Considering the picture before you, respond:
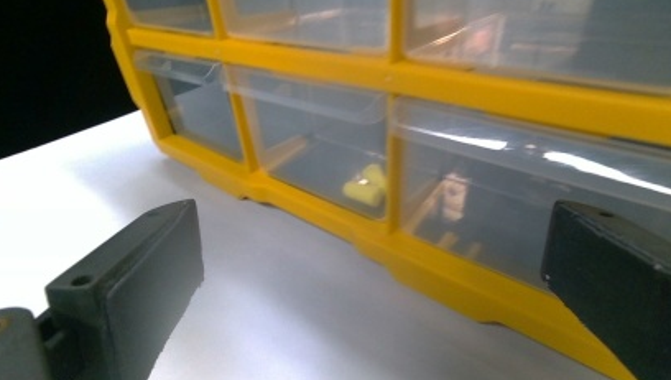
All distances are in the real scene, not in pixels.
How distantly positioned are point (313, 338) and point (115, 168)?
0.272 m

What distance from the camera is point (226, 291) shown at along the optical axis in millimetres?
207

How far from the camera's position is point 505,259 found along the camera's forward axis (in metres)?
0.166

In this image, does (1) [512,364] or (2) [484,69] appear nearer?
(2) [484,69]

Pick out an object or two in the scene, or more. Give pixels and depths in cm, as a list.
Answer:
- drawers (369,221): 21.1 cm

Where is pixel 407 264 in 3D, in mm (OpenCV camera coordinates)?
(38, 39, 189)

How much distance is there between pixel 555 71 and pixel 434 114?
43 mm

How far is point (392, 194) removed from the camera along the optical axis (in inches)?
7.33

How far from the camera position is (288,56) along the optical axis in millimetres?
182

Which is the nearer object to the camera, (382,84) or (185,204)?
(185,204)

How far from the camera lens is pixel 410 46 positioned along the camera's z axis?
0.472 ft

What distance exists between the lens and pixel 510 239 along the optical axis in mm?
160

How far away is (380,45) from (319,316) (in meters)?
0.137

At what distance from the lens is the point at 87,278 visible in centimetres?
6.1

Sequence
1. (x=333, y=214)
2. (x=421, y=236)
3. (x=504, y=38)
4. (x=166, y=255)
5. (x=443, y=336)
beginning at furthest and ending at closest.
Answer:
(x=333, y=214) > (x=421, y=236) > (x=443, y=336) > (x=504, y=38) > (x=166, y=255)

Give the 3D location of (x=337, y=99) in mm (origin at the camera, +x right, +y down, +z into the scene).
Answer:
(1, -44, 173)

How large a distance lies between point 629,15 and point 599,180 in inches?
1.91

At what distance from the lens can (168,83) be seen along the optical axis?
294 mm
